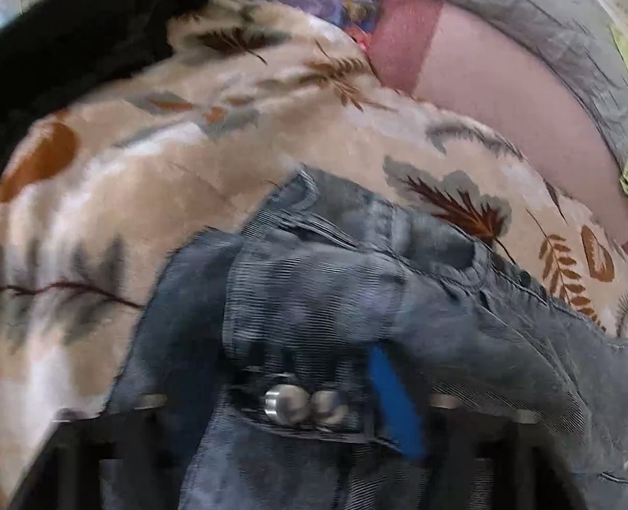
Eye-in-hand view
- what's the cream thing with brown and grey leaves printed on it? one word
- Blanket
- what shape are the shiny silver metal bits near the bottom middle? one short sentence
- They're round.
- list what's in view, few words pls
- jeans, leaf-print blanket, black gripper fingers, pink fabric, grey fabric
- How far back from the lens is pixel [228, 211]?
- Roughly 163 mm from the viewpoint.
